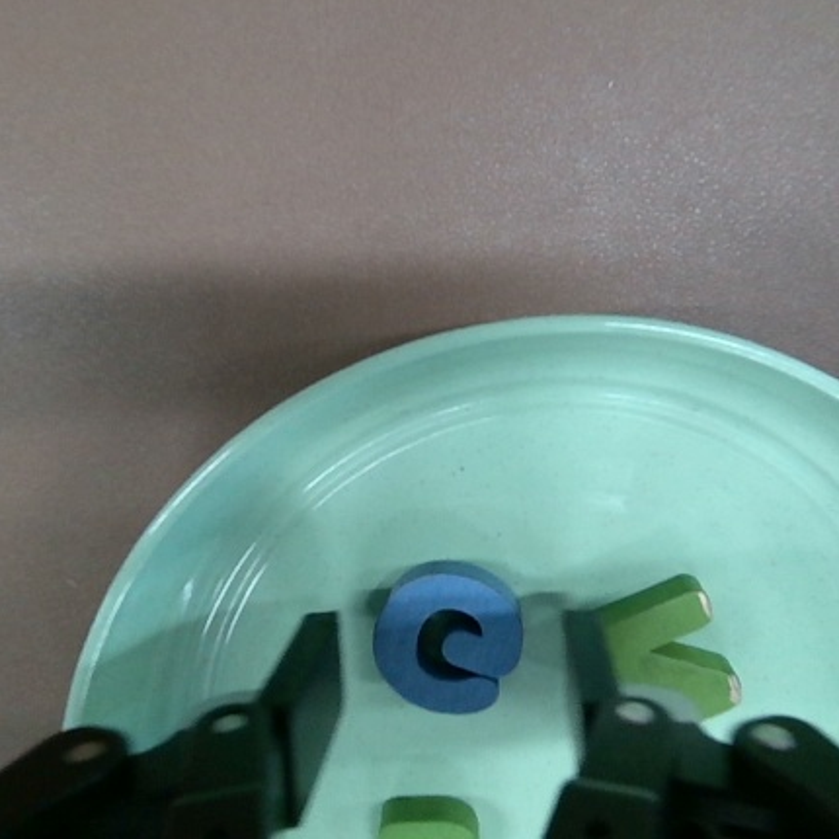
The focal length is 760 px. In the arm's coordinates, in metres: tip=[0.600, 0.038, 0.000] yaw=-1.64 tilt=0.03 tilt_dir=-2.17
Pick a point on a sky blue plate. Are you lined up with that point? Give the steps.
Sky blue plate: pixel (588, 457)
Going straight down, the gripper lands at: (450, 648)
Error right in the image ≈ 0.029 m
Error up in the image ≈ 0.043 m
Image right, in the arm's axes = (cos(yaw), sin(yaw)) = (cos(-1.64), sin(-1.64)) = (-0.069, -0.998)
Image up, in the arm's axes = (-sin(yaw), cos(yaw)) = (0.998, -0.069)
Move = error right × image right + error up × image up = 0.029 × (-0.069, -0.998) + 0.043 × (0.998, -0.069) = (0.041, -0.032) m
New position = tip + move = (0.600, 0.038) + (0.041, -0.032) = (0.641, 0.006) m
Length of the move = √(0.041² + (-0.032)²) = 0.052 m
Lined up (within 0.02 m)? 0.052 ≥ 0.02, so no
